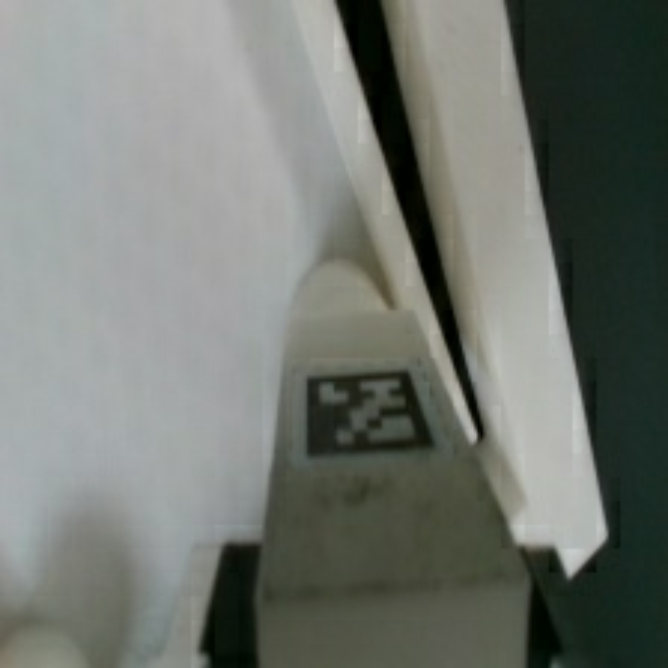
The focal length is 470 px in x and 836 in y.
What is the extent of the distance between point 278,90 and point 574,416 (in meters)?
0.096

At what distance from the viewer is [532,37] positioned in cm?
14.3

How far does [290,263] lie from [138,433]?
0.054m

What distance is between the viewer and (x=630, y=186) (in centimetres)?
15.4

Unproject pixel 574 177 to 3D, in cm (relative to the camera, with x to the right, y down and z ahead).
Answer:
(7.5, -2.7, 15.1)

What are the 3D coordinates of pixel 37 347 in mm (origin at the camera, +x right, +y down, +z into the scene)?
(-87, 3, 136)

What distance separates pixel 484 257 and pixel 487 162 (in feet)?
0.043

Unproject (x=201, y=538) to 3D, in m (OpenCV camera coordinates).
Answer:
(-0.043, 0.037, 0.149)

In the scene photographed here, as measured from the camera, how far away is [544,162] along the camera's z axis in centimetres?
14.9

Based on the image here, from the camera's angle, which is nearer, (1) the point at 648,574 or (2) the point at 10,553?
(2) the point at 10,553

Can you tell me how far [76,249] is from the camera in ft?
0.438

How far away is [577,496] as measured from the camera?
13.2cm

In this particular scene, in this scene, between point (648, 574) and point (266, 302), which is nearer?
point (266, 302)

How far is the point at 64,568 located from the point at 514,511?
135 millimetres

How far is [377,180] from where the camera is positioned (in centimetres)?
13.3

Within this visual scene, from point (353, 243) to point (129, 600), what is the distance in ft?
0.311

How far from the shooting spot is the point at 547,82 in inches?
5.73

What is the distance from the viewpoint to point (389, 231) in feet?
0.445

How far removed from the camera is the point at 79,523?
14.4 centimetres

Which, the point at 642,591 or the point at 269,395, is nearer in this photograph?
the point at 269,395
